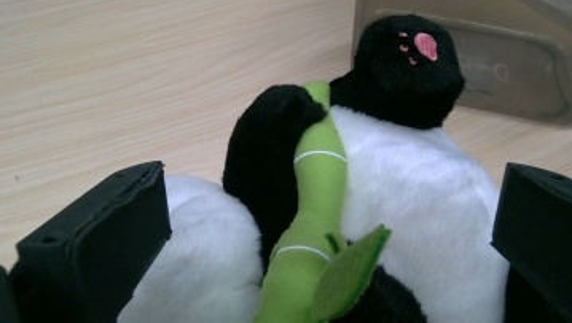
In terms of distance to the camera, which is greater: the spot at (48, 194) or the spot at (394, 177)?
The spot at (48, 194)

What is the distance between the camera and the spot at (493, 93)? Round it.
Around 26 cm

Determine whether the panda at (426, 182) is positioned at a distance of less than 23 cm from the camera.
Yes

